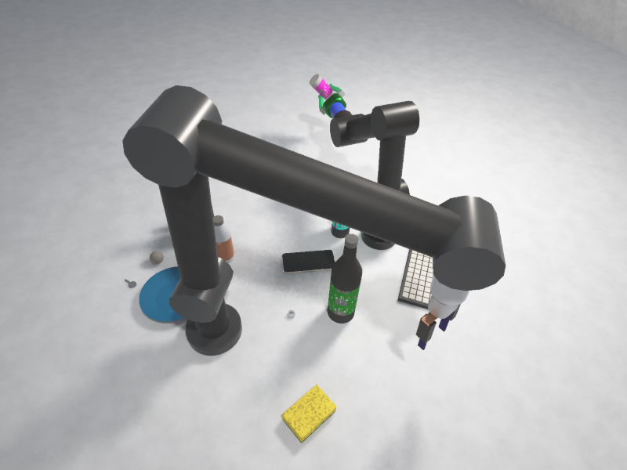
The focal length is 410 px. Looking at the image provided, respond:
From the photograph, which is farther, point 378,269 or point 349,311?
point 378,269

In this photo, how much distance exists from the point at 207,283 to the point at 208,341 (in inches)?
9.02

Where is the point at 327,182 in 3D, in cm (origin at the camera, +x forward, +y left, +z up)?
(61.0, -2.2, 7.8)

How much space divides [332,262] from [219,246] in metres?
0.34

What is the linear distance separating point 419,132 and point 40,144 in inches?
60.92

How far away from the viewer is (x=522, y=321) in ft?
3.68

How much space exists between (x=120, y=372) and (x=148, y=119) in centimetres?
69.9

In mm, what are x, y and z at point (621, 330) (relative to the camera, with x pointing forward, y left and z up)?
(1114, -847, -261)

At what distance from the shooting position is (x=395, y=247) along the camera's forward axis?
1.29 metres

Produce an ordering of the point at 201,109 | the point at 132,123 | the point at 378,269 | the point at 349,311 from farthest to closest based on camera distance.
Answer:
the point at 132,123, the point at 378,269, the point at 349,311, the point at 201,109

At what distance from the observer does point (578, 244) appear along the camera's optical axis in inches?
52.35

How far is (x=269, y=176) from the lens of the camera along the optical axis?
60.2 cm

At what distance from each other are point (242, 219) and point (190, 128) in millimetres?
785

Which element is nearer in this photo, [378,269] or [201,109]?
[201,109]

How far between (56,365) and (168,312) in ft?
0.93

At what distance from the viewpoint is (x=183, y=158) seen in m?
0.58

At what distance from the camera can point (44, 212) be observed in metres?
1.35

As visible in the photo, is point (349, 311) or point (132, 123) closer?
point (349, 311)

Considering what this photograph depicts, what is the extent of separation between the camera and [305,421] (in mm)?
897

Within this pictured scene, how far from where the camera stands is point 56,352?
1020 millimetres

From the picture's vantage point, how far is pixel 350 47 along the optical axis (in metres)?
2.33

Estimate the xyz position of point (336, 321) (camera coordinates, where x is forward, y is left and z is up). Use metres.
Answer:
(1.098, -0.063, -0.234)

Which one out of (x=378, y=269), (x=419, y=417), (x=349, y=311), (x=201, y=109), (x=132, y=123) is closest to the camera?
(x=201, y=109)
